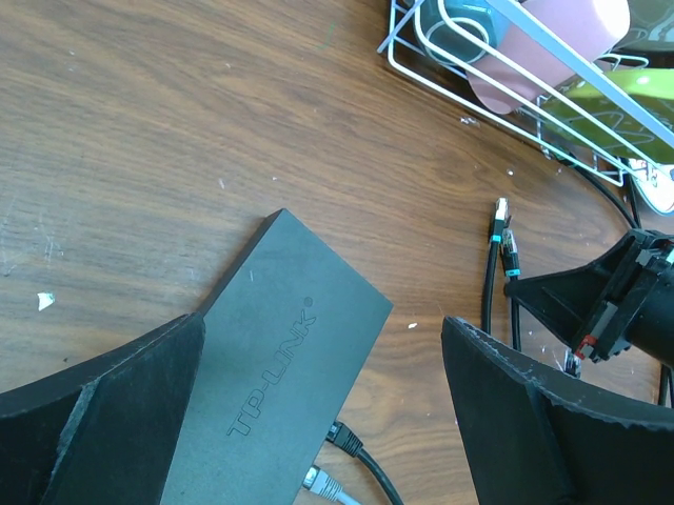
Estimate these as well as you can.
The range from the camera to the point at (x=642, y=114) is 33 centimetres.
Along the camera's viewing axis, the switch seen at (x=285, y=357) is 23 centimetres out.
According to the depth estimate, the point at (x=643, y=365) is 51 centimetres from the camera.
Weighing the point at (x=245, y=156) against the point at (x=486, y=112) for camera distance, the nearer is the point at (x=245, y=156).
